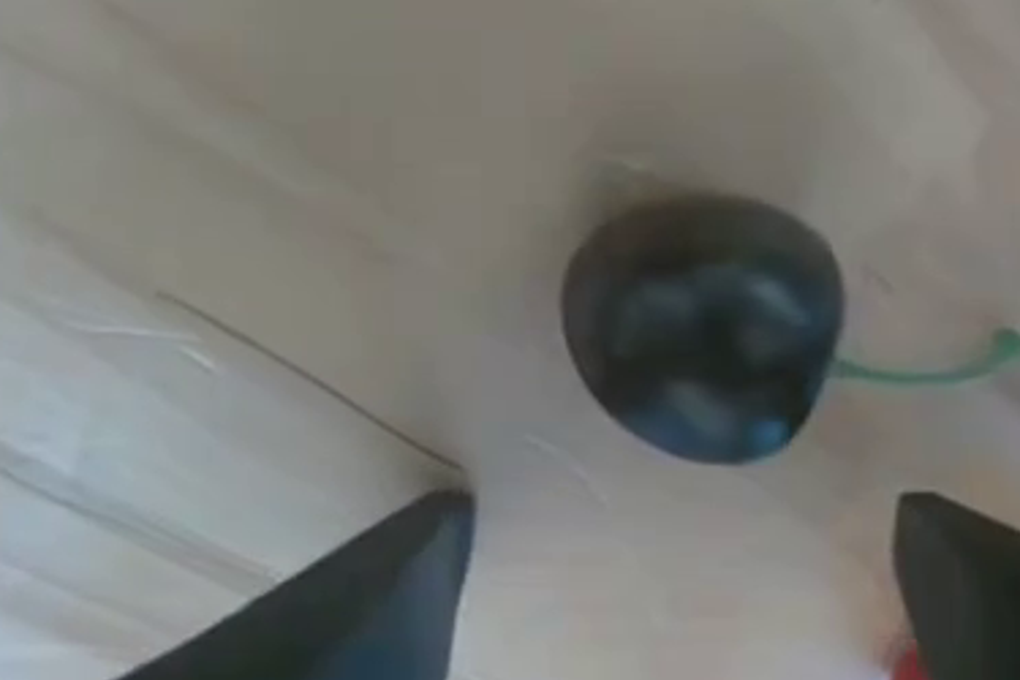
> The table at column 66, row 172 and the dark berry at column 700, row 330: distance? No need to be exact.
Around 6 centimeters.
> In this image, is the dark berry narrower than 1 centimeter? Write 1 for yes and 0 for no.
0
